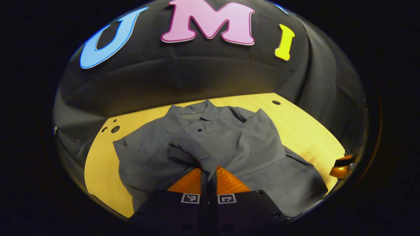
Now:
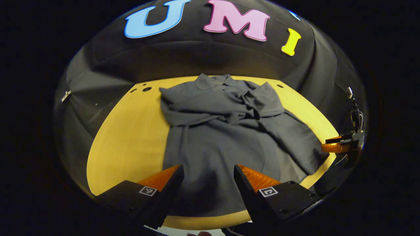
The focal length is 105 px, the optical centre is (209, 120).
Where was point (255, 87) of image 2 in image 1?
[245, 118]
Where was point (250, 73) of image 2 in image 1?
[238, 91]
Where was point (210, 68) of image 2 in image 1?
[184, 93]
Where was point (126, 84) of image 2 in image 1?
[99, 119]
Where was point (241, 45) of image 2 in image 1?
[219, 55]
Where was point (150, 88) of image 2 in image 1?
[118, 127]
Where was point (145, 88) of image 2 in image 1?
[114, 127]
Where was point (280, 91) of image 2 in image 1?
[277, 112]
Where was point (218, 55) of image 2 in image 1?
[190, 75]
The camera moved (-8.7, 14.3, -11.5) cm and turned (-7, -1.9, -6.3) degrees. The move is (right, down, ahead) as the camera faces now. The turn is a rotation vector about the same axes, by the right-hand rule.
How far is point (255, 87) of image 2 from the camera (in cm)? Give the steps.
In image 1: (245, 118)
Lens distortion: too large to triangulate
Depth by eye ≈ 46.0 cm
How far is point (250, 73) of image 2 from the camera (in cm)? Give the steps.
In image 1: (238, 91)
Lens distortion: too large to triangulate
Depth by eye ≈ 60.1 cm
